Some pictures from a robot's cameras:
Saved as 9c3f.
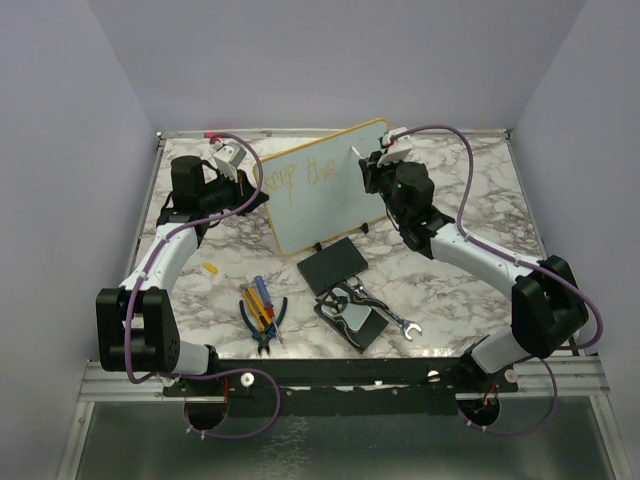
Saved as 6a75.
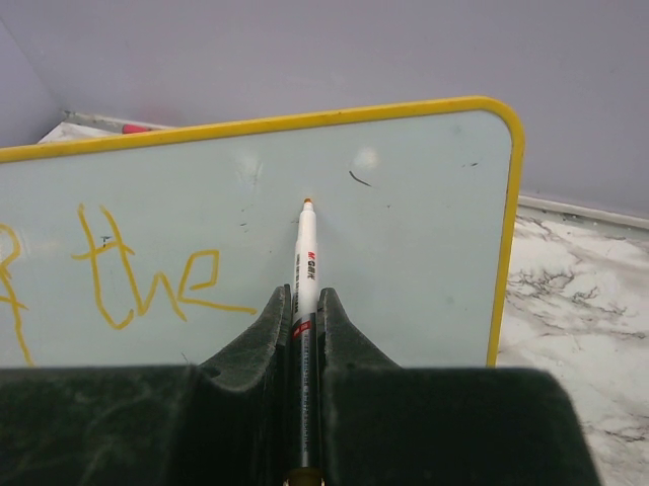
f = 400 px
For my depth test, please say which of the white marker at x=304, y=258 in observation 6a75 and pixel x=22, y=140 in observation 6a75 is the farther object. pixel x=22, y=140 in observation 6a75
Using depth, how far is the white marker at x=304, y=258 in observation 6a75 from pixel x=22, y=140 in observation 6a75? 72.6cm
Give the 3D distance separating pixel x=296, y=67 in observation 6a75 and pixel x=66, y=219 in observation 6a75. 36.8cm
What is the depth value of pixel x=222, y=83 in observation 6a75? 54.6cm
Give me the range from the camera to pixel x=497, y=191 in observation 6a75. 20.0cm
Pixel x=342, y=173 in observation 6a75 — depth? 19.5cm
